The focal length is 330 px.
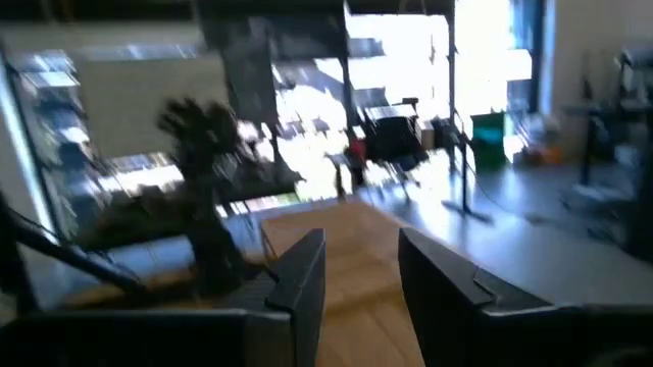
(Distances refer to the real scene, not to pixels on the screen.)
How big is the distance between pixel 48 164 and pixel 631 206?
12.928 feet

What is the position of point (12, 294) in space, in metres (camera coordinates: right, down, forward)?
(-0.612, 0.211, 0.628)

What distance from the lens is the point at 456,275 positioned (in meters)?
0.07

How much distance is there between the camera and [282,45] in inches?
100.41

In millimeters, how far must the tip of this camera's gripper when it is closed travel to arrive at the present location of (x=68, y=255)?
725

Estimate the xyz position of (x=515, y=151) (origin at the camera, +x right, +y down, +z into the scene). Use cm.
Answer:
(210.2, -37.3, 377.3)

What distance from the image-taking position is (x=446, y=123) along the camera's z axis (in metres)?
3.09

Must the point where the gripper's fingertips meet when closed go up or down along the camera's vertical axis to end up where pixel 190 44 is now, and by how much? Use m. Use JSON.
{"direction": "up", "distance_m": 1.007}

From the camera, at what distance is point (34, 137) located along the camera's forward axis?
2099mm

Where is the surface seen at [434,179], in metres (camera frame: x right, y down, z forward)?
(1.029, -0.040, 3.347)

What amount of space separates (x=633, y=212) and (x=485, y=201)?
3.756 ft

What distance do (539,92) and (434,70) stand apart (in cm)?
141.8

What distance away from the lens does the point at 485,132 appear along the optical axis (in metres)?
3.51

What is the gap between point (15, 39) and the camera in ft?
6.56

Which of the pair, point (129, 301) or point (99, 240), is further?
point (99, 240)

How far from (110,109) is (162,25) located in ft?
3.47

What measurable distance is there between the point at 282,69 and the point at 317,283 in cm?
271.1

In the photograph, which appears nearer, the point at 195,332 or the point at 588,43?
the point at 195,332

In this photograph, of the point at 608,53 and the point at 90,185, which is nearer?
the point at 90,185

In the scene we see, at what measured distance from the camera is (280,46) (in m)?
2.54

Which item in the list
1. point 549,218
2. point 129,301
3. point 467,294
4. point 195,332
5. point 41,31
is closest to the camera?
point 195,332

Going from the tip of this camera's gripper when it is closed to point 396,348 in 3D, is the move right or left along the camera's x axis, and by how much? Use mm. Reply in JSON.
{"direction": "right", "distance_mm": 93}

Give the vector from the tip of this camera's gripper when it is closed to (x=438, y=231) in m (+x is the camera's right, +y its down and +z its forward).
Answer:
(0.863, 0.378, 2.619)

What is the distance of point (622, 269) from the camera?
207.2 cm

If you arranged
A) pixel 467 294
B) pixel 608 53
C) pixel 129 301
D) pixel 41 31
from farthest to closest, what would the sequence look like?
1. pixel 608 53
2. pixel 41 31
3. pixel 129 301
4. pixel 467 294

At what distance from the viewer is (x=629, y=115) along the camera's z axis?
2884 millimetres

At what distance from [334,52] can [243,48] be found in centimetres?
72.8
